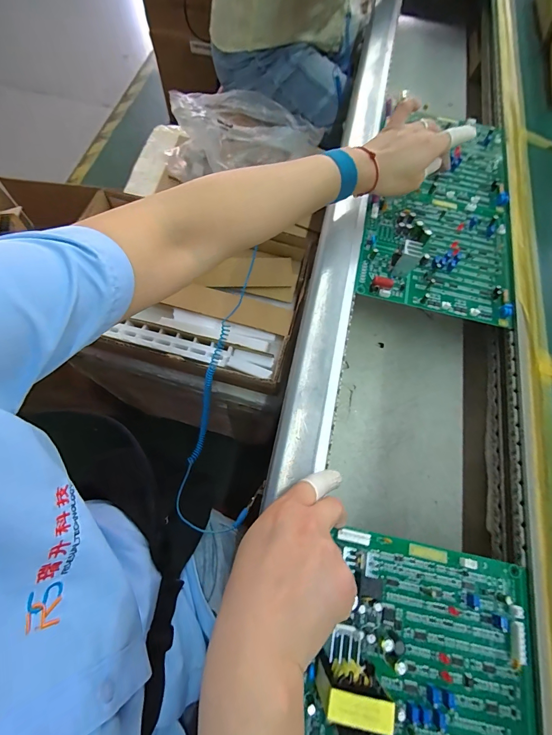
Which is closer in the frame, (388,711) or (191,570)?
(388,711)

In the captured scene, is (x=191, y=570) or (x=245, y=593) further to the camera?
(x=191, y=570)

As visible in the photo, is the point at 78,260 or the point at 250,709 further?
the point at 78,260

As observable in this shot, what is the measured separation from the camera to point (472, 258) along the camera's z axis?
414 mm

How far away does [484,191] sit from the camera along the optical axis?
1.515ft

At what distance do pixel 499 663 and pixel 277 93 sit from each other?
1067 millimetres

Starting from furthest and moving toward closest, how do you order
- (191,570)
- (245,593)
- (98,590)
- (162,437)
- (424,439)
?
(162,437), (424,439), (191,570), (98,590), (245,593)

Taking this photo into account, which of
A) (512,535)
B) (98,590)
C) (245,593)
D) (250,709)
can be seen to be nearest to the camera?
(250,709)

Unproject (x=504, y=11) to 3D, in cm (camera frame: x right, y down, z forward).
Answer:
(46.0, -71.6, 66.3)

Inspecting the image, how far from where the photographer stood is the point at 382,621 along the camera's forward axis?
0.265 m

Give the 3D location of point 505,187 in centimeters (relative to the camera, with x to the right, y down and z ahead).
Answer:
(31.8, -25.0, 45.6)

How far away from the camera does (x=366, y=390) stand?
45.0 centimetres

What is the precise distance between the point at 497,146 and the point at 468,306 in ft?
0.993

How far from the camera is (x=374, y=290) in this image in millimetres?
383

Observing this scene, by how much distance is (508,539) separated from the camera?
12.29 inches

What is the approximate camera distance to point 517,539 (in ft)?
0.998

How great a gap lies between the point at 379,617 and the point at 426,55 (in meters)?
1.158

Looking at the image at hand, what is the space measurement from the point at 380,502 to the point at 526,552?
0.457ft

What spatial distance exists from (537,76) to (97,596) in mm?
927

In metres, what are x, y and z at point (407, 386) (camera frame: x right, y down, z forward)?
(0.182, 0.027, 0.456)

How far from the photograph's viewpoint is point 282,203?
0.296 meters

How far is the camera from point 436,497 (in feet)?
1.323

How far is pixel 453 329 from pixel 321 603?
0.434m
